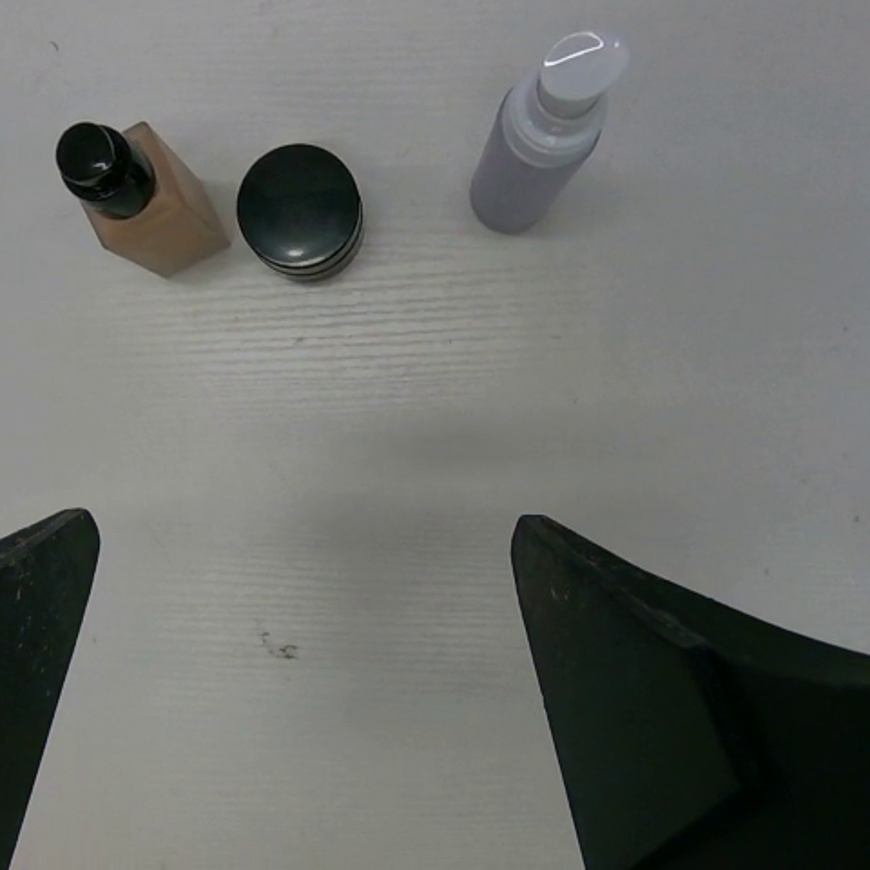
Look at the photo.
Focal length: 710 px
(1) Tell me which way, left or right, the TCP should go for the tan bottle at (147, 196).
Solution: left
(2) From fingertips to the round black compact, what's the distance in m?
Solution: around 0.142 m
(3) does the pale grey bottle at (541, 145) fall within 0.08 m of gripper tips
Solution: no
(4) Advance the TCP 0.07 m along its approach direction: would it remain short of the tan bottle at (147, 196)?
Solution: yes
